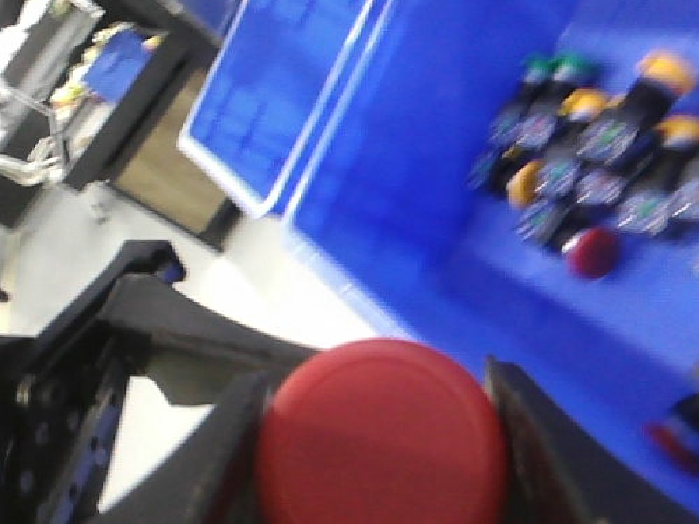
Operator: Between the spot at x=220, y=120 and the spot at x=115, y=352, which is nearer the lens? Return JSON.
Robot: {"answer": "spot at x=115, y=352"}
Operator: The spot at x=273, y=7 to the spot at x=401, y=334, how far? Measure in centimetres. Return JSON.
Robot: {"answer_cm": 71.2}
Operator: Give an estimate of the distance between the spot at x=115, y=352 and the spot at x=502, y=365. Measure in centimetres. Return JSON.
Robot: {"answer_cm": 13.8}
